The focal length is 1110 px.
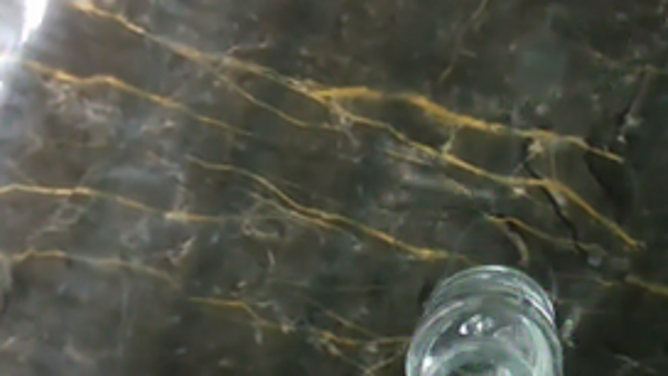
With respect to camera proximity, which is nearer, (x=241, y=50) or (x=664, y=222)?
(x=664, y=222)

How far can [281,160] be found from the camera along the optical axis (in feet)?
1.215

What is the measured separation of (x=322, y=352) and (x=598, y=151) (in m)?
0.114

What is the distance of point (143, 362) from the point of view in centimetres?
39.0

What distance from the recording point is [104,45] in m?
0.378

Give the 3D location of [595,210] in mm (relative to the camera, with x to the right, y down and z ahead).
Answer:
(84, 7, 350)

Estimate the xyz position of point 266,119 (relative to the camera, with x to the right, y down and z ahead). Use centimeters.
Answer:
(-2.1, -2.2, 37.0)

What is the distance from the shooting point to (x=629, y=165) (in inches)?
13.62

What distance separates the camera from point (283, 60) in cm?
36.6

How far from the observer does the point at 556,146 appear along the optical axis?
1.149 ft

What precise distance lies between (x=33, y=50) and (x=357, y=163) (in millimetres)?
110

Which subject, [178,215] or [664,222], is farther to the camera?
[178,215]

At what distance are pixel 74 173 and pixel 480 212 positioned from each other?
0.440 ft

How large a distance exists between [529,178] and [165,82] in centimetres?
12.1

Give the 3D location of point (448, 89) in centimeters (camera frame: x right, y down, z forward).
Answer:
(3.6, -3.2, 35.5)

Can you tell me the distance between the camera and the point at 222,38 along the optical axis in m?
0.369

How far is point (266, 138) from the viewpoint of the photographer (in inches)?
14.58

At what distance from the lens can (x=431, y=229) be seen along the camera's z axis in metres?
0.363

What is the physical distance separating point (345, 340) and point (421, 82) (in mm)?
90

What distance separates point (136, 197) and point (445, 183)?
0.337 ft
